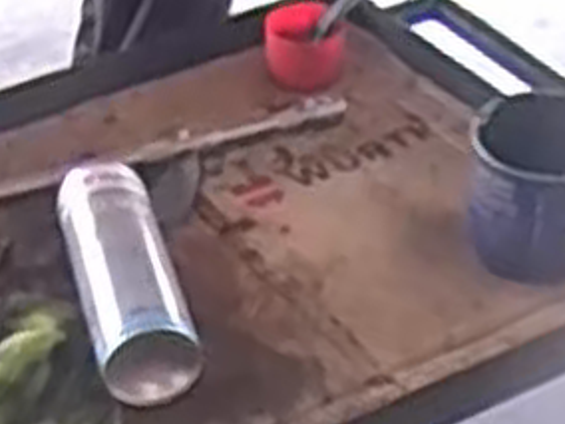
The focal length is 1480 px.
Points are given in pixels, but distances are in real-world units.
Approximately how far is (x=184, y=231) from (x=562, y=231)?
0.873 ft

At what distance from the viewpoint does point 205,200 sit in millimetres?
1106

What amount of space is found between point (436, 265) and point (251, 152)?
0.187m

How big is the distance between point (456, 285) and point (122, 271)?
9.59 inches

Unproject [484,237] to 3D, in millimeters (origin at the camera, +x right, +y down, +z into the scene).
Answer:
(140, 18, 1046)

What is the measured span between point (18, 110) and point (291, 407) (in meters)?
0.388

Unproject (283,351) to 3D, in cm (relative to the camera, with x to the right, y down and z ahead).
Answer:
(0.1, 9.3, 98.3)

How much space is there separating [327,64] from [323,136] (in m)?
0.074

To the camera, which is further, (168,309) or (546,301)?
(546,301)

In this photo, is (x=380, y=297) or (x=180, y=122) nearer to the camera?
(x=380, y=297)

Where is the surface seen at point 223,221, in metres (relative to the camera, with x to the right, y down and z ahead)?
(-0.043, 0.007, 1.091)

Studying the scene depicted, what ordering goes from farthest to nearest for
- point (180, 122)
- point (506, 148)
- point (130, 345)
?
point (180, 122), point (506, 148), point (130, 345)

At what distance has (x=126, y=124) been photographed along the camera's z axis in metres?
1.183

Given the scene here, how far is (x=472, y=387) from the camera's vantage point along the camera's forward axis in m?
0.932

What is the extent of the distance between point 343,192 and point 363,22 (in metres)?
0.217

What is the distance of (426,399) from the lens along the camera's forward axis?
922mm

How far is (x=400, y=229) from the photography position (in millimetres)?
1101

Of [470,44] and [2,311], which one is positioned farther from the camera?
[470,44]

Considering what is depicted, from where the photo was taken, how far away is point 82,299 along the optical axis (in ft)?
3.205

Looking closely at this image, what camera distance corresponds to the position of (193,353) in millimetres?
942

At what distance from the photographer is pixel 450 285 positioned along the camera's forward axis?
105.1 centimetres

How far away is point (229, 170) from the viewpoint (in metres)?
1.141

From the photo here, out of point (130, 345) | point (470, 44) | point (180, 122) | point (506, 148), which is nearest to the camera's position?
point (130, 345)
